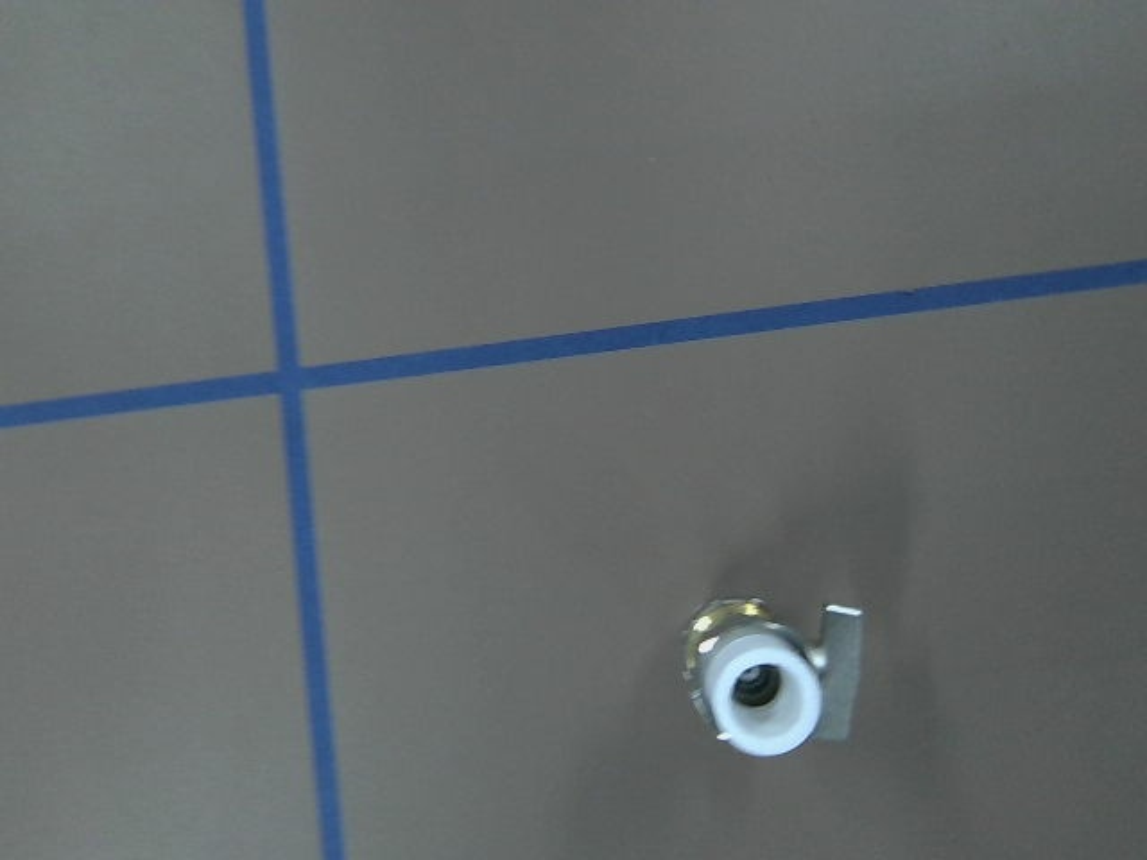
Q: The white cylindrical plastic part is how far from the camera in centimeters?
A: 30.3
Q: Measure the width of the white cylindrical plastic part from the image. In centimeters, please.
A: 3.8
